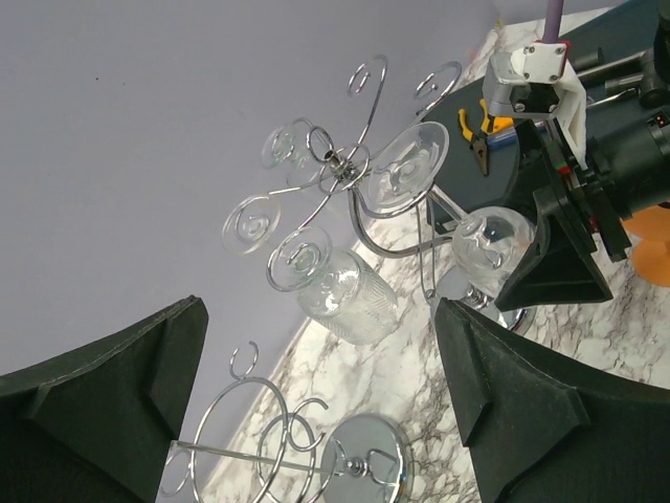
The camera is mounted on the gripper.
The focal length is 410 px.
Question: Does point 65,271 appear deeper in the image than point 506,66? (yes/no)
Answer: yes

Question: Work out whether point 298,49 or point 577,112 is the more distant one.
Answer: Point 298,49 is further.

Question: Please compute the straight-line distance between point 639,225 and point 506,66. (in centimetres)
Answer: Roughly 23.8 cm in a straight line.

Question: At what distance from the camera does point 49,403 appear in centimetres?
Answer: It's about 7.1 cm away.

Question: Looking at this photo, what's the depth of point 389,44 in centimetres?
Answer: Its depth is about 74.3 cm.

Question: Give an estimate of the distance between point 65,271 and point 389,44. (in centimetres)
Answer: ~64.6 cm

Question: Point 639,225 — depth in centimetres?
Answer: 37.1 cm.

